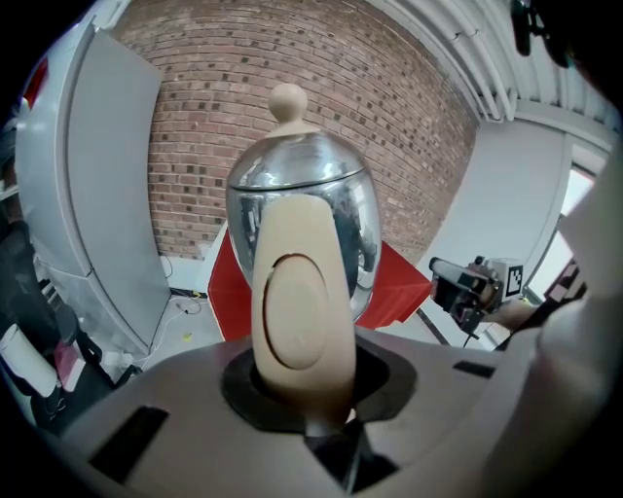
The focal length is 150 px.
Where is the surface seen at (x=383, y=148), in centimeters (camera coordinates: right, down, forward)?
(48.6, -70.3, 84.8)

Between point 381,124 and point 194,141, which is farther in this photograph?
point 381,124

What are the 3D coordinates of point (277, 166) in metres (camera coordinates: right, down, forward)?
(-0.022, -0.051, 0.082)

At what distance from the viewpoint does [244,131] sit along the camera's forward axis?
2.010ft

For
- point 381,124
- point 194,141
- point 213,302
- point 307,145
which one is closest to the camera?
point 307,145

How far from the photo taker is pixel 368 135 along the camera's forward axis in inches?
30.71

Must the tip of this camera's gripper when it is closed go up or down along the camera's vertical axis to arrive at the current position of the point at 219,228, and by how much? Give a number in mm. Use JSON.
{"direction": "up", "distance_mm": 190}

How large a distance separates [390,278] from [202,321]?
1256 millimetres

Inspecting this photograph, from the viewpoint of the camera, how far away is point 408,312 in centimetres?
90.4

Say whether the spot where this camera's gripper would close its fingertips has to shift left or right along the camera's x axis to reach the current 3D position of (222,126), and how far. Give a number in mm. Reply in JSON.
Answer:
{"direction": "left", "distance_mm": 482}

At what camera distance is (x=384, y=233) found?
127.9 centimetres

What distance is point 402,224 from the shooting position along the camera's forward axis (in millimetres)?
1278

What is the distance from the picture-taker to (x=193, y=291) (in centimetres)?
95.1

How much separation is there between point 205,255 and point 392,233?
159.0 centimetres

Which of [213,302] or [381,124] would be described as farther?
[381,124]

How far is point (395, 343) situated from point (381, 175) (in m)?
1.16

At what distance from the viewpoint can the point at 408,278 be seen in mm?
752

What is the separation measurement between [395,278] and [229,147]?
1.14 metres

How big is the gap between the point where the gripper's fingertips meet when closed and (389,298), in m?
0.71

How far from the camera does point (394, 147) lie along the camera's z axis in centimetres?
85.9

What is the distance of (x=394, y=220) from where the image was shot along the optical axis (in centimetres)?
122.4

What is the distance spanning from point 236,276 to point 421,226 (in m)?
1.75

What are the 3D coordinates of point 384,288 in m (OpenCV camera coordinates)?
(0.319, 0.177, 0.612)

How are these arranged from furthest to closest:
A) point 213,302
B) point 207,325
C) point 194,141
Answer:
point 207,325 > point 194,141 > point 213,302

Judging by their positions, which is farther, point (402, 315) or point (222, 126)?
point (402, 315)

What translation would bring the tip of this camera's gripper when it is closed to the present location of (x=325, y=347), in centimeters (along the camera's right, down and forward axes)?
(-0.2, -1.0, -5.2)

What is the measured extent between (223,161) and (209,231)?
1.469ft
